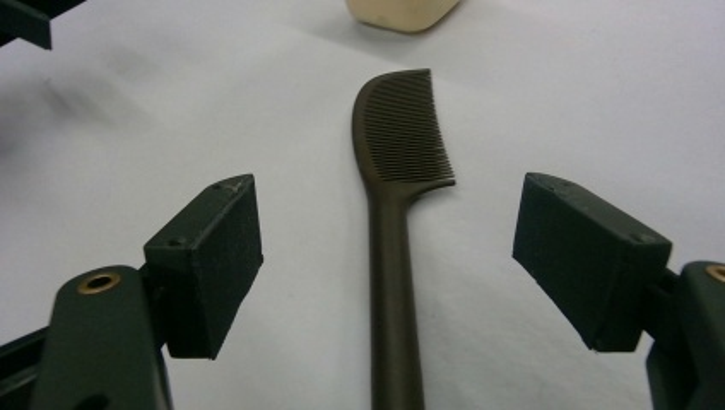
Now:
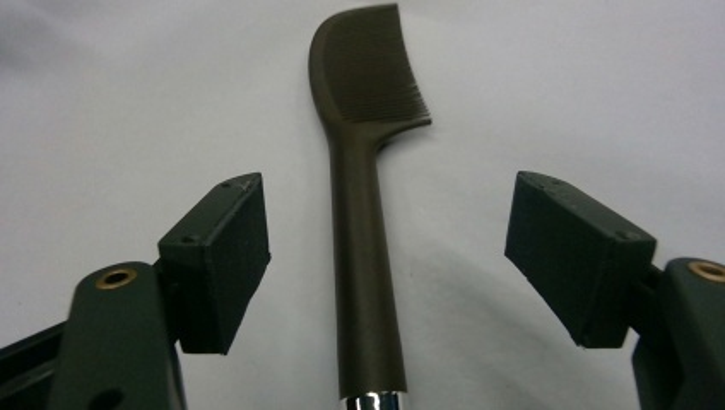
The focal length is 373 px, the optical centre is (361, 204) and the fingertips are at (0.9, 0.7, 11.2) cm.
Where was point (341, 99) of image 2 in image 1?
[377, 158]
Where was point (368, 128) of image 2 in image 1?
[400, 186]
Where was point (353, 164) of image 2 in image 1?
[387, 215]
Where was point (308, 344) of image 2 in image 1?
[344, 368]
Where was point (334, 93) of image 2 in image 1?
[372, 151]
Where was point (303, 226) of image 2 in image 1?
[343, 267]
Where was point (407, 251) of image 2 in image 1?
[430, 294]
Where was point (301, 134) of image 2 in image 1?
[343, 185]
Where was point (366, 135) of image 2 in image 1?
[399, 192]
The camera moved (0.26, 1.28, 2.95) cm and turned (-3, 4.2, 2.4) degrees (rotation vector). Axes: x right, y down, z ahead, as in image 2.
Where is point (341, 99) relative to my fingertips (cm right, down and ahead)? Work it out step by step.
In image 1: (377, 158)
Lens distortion: small
Without the rotation = (377, 158) rotated by (3, -4.2, -2.4) degrees = (347, 138)
Disparity in y = 138 − 99 = 39 px
Pixels from centre = 138 − 204 = -66 px
Depth = (focal length × move down − pixels from centre × move ahead) ÷ disparity = (373 × 1.28 − (-66) × 2.95) ÷ 39 = (477.44 − (-194.7)) ÷ 39 = 672.14 ÷ 39 = 17.2 cm
Right of the camera = (x − centre x) × depth ÷ focal length = (341 − 361) × 17.2 ÷ 373 = -0.9 cm
Down from the camera = (y − centre y) × depth ÷ focal length = (99 − 204) × 17.2 ÷ 373 = -4.8 cm
Offset = (right, down, depth) − fingertips = (-0.9, -4.8, 17.2) − (0.9, 0.7, 11.2) = (-1.8, -5.5, 6.0) cm
Would closing now pinch that exact spot? no
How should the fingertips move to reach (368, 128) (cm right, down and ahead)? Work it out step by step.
In image 1: (400, 186)
Lens distortion: small
Without the rotation = (400, 186) rotated by (3, -4.2, -2.4) degrees = (371, 165)
Disparity in y = 165 − 128 = 37 px
Pixels from centre = 165 − 204 = -39 px
Depth = (focal length × move down − pixels from centre × move ahead) ÷ disparity = (373 × 1.28 − (-39) × 2.95) ÷ 37 = (477.44 − (-115.05)) ÷ 37 = 592.49 ÷ 37 = 16.0 cm
Right of the camera = (x − centre x) × depth ÷ focal length = (368 − 361) × 16.0 ÷ 373 = 0.3 cm
Down from the camera = (y − centre y) × depth ÷ focal length = (128 − 204) × 16.0 ÷ 373 = -3.3 cm
Offset = (right, down, depth) − fingertips = (0.3, -3.3, 16.0) − (0.9, 0.7, 11.2) = (-0.6, -4.0, 4.8) cm
Would closing now pinch that exact spot? no
